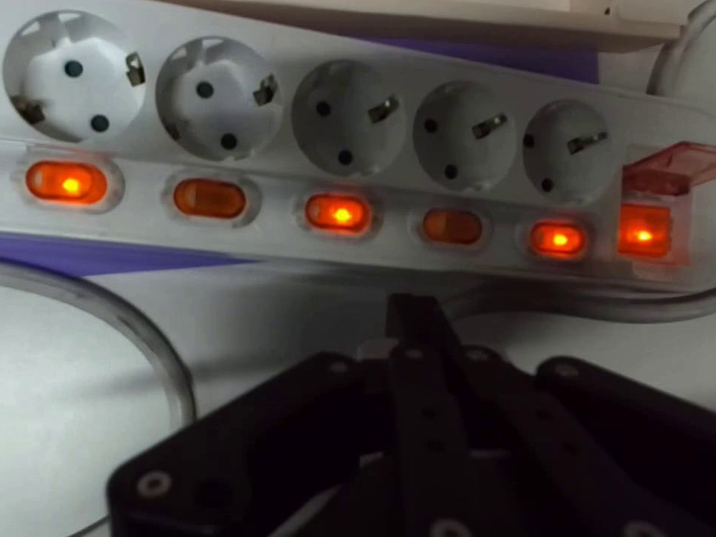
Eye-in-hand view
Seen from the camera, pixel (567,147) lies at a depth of 8.6 inches.
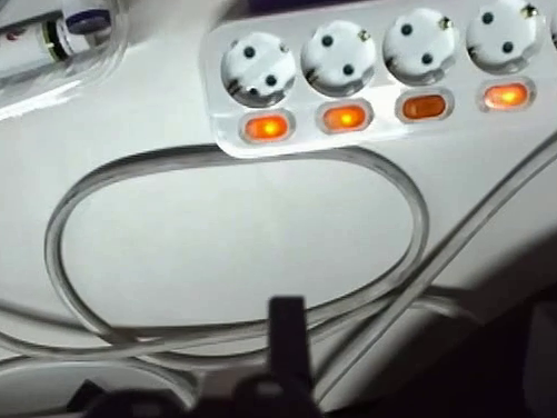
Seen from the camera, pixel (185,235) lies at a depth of 19.7 inches.
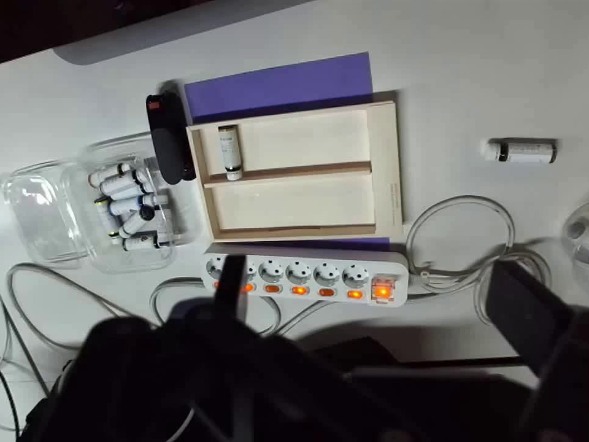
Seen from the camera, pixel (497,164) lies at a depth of 23.6 inches.
